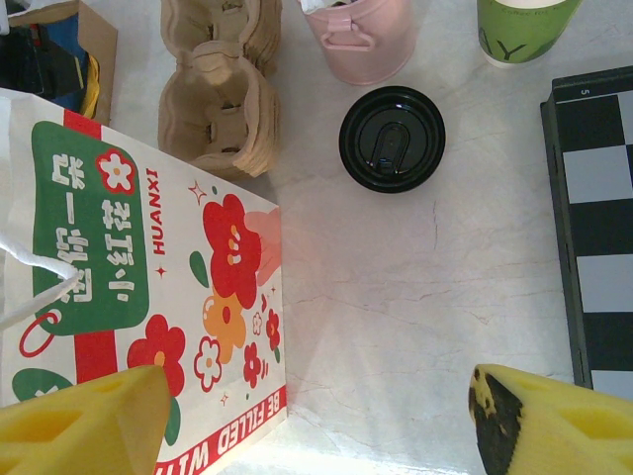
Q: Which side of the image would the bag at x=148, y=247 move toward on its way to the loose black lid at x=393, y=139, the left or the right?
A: right
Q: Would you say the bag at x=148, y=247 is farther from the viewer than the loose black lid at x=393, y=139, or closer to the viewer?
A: closer
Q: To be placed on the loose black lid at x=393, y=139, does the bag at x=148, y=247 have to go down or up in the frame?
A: up
